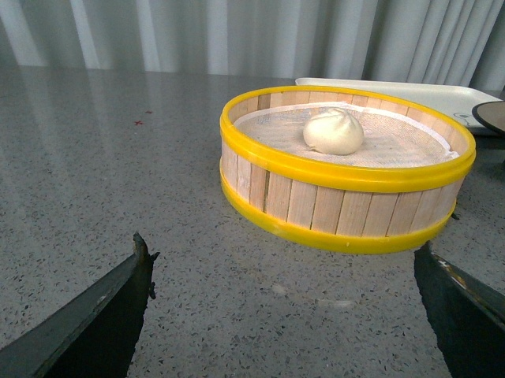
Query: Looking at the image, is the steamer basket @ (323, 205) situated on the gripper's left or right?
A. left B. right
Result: B. right
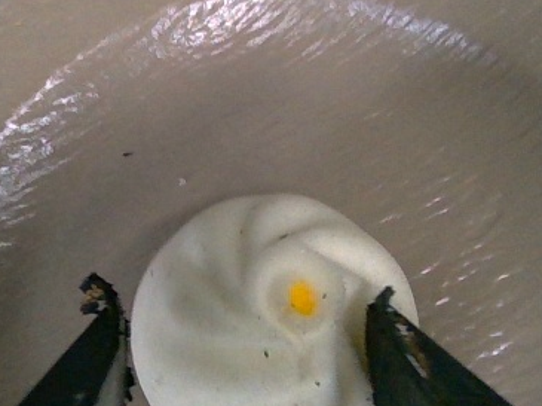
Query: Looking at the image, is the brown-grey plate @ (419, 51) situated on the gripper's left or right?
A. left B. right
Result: B. right
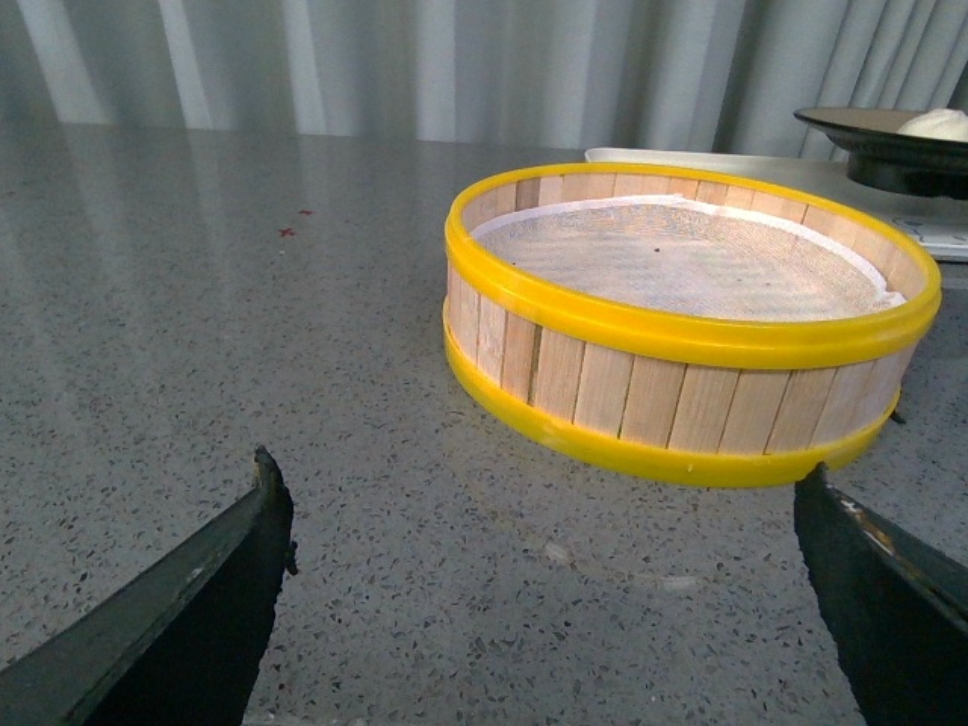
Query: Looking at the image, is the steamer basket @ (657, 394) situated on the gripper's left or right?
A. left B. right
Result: B. right
